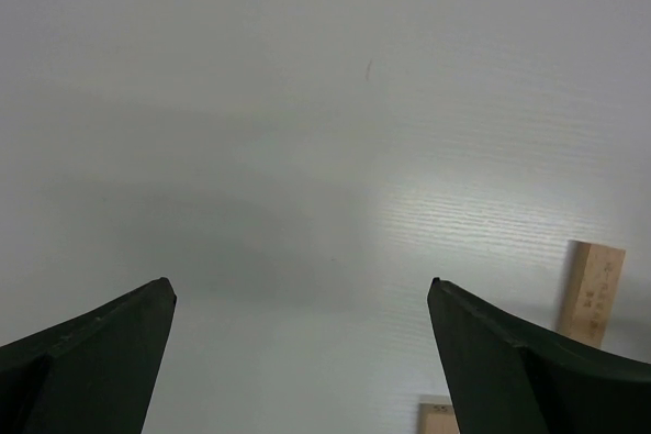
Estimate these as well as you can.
The gap from the gripper tips to the wood block @ (591, 290) is around 0.242 m.
